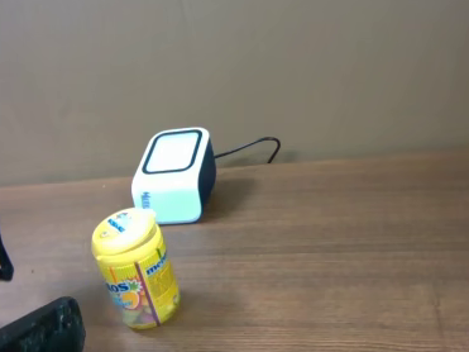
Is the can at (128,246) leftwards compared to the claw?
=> Yes.
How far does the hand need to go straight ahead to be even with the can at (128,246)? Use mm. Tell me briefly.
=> I'd say 198 mm.
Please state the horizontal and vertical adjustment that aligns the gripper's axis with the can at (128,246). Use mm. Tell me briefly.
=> Shift 123 mm to the left and 122 mm down.
